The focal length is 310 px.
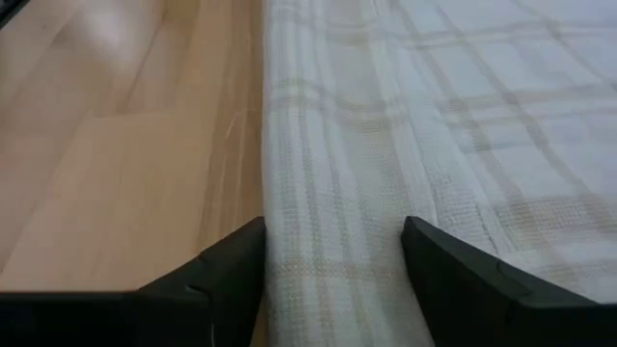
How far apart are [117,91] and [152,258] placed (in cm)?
10.3

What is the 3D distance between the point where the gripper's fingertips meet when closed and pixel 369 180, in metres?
0.024

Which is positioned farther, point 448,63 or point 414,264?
point 448,63

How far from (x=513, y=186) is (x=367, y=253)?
0.219 feet

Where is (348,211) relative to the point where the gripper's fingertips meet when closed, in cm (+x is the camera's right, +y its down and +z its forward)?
(0.3, -0.5, 0.3)

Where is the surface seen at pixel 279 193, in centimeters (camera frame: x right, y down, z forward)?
(-1.1, 0.6, 11.0)

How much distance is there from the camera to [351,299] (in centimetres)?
9.4

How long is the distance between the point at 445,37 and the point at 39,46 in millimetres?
246

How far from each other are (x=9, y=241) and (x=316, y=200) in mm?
116

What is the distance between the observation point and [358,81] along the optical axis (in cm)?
15.7

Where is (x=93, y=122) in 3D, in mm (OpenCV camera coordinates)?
(-106, -25, 152)

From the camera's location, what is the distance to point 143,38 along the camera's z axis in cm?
19.5

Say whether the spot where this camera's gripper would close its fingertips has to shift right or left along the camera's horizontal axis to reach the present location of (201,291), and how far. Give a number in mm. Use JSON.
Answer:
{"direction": "left", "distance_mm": 30}

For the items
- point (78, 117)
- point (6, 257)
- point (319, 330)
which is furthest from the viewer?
point (78, 117)

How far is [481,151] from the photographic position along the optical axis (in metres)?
0.133

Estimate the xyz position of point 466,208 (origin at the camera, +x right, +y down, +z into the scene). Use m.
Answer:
(0.058, 0.013, 0.116)

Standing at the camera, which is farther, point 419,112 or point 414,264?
point 419,112

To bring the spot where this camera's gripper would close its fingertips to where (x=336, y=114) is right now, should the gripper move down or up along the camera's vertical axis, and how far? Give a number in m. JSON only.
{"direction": "up", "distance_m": 0.046}

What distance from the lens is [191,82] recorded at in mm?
167

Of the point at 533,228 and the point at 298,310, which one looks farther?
the point at 533,228

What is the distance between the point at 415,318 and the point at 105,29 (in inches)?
9.51

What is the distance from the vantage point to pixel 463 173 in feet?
0.412

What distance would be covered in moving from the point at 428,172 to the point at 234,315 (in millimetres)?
91

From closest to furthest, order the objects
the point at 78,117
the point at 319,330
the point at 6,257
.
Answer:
1. the point at 319,330
2. the point at 6,257
3. the point at 78,117

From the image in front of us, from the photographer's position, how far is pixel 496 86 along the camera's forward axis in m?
0.154

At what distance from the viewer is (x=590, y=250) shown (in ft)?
0.351

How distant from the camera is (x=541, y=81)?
0.507 ft
